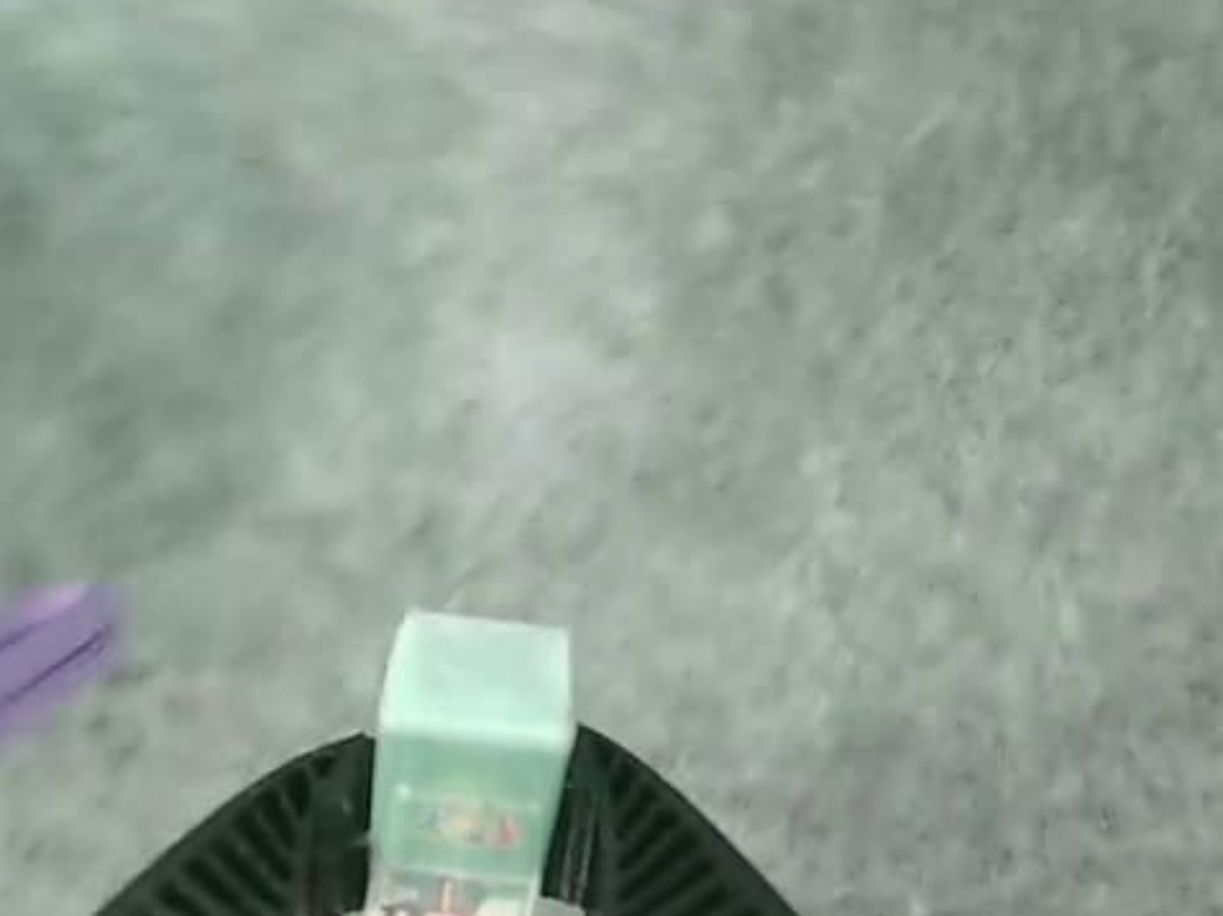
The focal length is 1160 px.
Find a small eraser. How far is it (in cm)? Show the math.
Position in the image: (474, 735)
Edges: (373, 859), (541, 878)
Apparent span = sqrt((541 - 373)^2 + (878 - 859)^2) = 169 px
Actual span: about 1.8 cm
Distance from the camera = focal length * actual span / apparent span = 1160 * 1.8 / 169 = 12.4 cm
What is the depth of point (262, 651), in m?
0.236
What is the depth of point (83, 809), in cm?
25.3
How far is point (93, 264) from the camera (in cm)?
20.9
